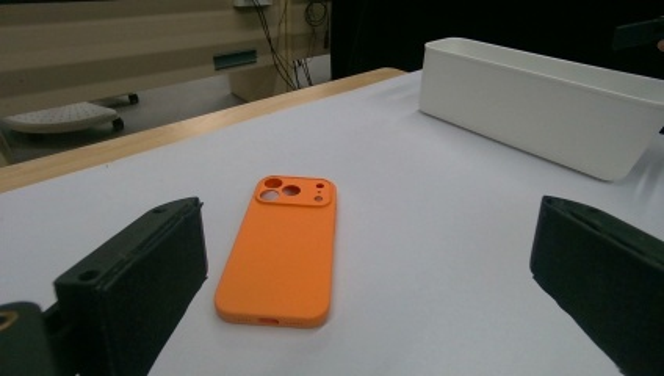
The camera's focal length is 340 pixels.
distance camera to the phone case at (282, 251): 25.2 cm
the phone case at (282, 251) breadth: 7.5 cm
